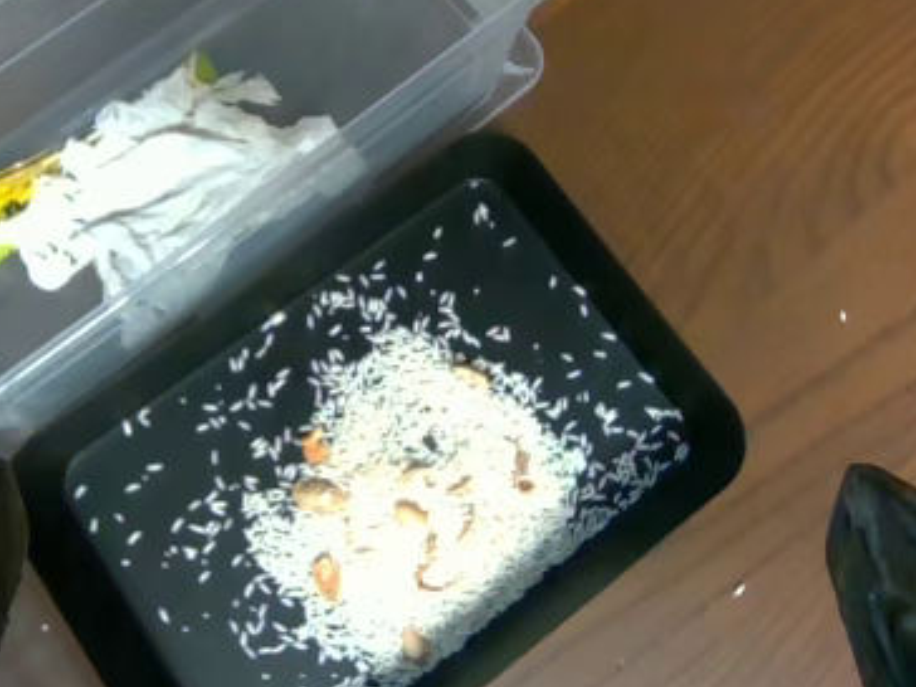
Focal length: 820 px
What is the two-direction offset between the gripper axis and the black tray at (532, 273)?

Right by 5.5 centimeters, then down by 11.1 centimeters

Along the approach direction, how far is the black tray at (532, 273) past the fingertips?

28.5 centimeters

